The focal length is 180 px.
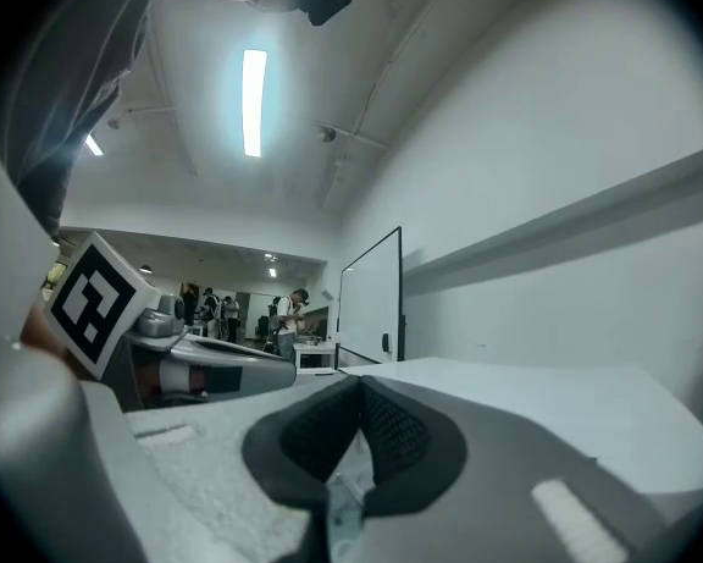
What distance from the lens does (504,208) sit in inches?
25.95

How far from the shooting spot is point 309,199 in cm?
328.0

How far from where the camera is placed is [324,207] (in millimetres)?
3219

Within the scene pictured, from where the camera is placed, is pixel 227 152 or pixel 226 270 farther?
pixel 226 270

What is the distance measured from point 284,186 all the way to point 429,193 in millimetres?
2692

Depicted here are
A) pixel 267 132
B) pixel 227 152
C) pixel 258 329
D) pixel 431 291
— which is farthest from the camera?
pixel 258 329

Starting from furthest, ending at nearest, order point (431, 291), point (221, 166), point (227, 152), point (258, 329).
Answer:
point (258, 329), point (221, 166), point (227, 152), point (431, 291)

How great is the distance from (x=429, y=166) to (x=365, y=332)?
1.390 metres

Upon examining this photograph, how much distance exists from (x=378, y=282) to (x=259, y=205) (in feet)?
9.178

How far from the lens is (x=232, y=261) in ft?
16.275

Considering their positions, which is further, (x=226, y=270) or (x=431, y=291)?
(x=226, y=270)

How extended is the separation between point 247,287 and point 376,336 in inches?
191.76

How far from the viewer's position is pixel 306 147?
85.39 inches

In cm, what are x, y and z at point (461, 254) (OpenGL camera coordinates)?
(63.2, 15.7, -95.3)

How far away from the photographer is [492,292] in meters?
0.815

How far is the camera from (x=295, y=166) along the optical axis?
8.310 ft

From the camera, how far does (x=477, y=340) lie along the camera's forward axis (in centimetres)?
84.9

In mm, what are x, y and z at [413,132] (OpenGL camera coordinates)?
(579, 1448, -1450)

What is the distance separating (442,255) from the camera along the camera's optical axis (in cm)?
101.6

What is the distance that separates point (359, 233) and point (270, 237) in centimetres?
155.9

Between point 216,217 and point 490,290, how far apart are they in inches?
147.96

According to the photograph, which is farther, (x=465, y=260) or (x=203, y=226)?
(x=203, y=226)

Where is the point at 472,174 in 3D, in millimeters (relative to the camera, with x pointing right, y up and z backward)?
(675, 610, -833)
